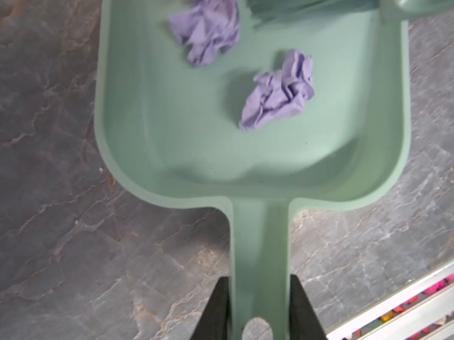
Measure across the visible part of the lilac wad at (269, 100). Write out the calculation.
Physical size ~ 4.6 cm
Opposite edges: (238, 123), (312, 69)
Apparent size = sqrt((312 - 238)**2 + (123 - 69)**2) = 92 px
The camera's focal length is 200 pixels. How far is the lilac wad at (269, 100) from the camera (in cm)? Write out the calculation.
Depth = focal length * physical size / apparent size = 200 * 4.6 / 92 = 10.0 cm
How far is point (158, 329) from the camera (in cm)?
13.5
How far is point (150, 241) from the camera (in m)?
0.125
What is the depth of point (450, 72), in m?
0.126
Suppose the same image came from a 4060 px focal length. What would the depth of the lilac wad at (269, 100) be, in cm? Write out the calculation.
Depth = focal length * physical size / apparent size = 4060 * 4.6 / 92 = 203.0 cm
